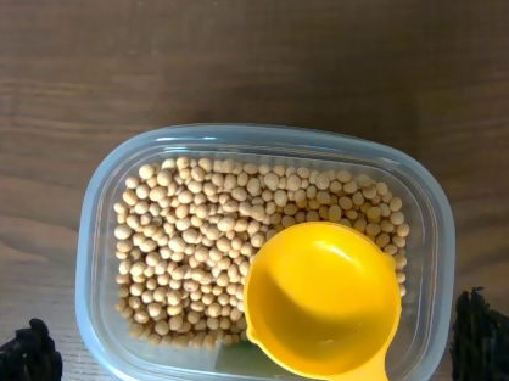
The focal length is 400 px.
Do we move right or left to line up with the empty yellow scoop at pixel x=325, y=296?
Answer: Right
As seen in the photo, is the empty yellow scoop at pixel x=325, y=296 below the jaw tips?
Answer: No
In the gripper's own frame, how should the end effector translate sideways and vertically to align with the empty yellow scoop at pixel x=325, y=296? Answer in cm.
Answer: 3.7cm right, 3.7cm down
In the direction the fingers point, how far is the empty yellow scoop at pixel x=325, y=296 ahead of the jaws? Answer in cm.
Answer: 7.2cm
